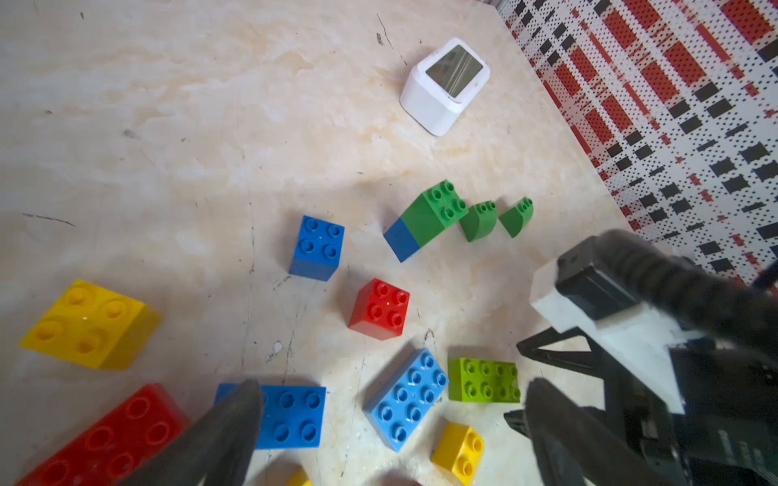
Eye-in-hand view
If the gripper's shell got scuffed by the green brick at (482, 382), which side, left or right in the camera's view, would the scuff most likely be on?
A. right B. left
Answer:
A.
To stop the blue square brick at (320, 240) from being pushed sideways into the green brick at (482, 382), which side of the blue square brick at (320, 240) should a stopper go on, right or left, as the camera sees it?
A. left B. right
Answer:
B.
